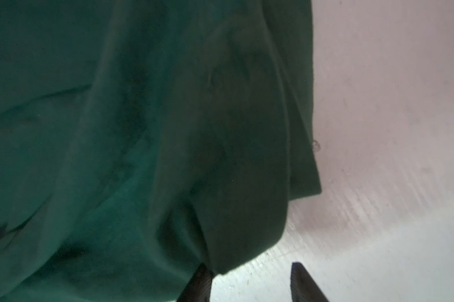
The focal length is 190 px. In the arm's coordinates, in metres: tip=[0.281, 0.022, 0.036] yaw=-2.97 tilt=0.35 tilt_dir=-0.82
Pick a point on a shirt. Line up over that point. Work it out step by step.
Shirt: pixel (101, 140)
Spot straight below the gripper: (250, 257)
Error right in the picture ~ -0.075 m
Error up in the picture ~ 0.060 m
Picture right, in the arm's axes = (cos(yaw), sin(yaw)) = (cos(-2.97), sin(-2.97)) = (-0.985, -0.171)
Picture up, in the arm's axes = (-sin(yaw), cos(yaw)) = (0.171, -0.985)
Move = error right * picture right + error up * picture up = -0.075 * (-0.985, -0.171) + 0.060 * (0.171, -0.985) = (0.084, -0.046) m
New position = tip + move = (0.281, 0.022) + (0.084, -0.046) = (0.365, -0.024) m
Distance to move = sqrt(0.084**2 + (-0.046)**2) = 0.096 m
Lined up before the move (within 0.02 m)? 0.096 >= 0.02, so no
